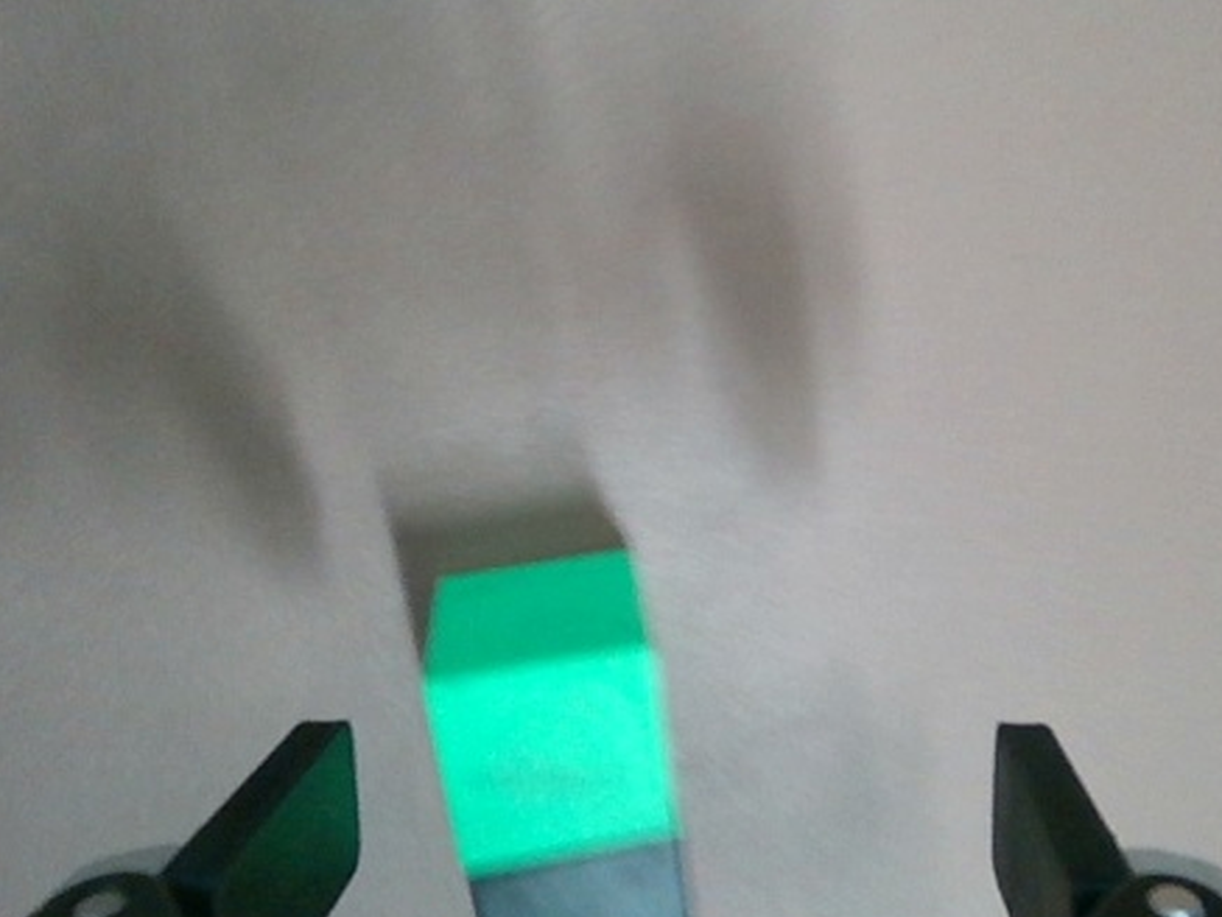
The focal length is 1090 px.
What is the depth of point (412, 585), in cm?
19.2
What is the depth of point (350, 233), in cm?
17.5
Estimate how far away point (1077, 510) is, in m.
0.218
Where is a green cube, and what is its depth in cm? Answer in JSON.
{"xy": [543, 666], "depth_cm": 15.1}
